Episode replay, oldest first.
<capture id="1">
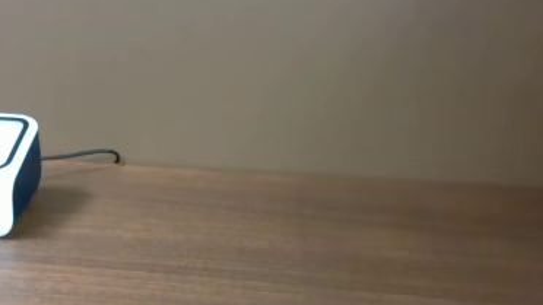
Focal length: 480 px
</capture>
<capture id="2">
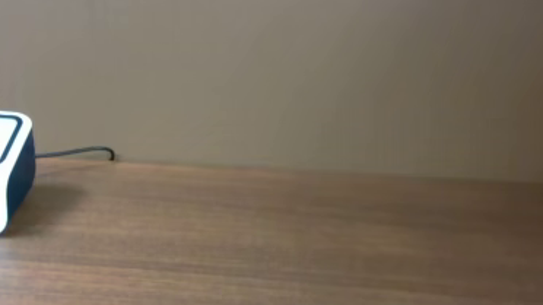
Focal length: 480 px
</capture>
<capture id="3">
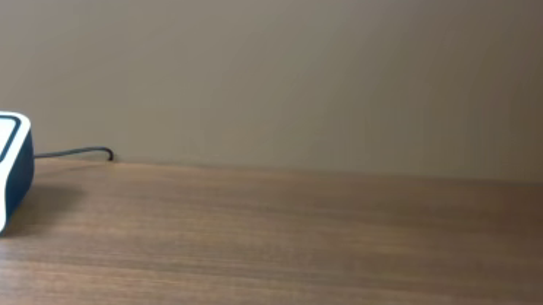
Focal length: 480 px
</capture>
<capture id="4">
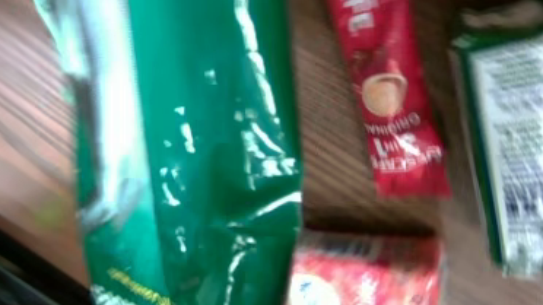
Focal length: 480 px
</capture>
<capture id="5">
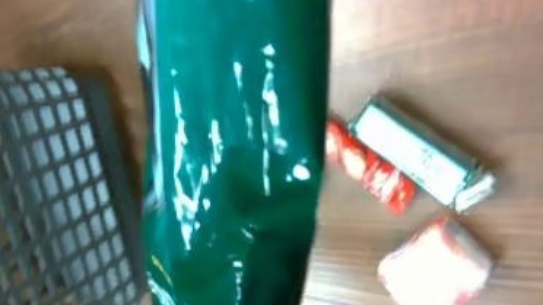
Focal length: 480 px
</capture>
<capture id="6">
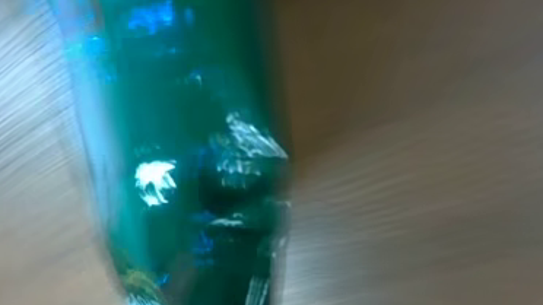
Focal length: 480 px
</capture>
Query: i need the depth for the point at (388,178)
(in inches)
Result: approx. 7.5in
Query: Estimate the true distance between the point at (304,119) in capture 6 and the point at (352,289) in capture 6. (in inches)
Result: approx. 3.4in
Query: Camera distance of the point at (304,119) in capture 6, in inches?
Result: approx. 7.2in
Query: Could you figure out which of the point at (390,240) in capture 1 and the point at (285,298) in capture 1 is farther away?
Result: the point at (390,240) in capture 1
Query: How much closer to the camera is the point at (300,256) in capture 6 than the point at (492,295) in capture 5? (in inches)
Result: 6.9in
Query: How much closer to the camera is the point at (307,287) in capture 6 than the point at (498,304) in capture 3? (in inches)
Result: 8.1in
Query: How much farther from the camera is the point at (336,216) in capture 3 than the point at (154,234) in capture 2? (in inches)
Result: 3.1in
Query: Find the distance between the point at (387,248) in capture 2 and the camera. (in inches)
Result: approx. 19.3in
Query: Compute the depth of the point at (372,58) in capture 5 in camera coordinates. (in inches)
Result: approx. 15.3in
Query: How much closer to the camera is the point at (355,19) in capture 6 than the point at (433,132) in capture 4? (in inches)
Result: 1.1in
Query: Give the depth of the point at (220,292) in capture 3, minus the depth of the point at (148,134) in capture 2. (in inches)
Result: -8.5in
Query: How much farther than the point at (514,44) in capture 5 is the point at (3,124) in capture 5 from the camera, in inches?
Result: approx. 5.0in
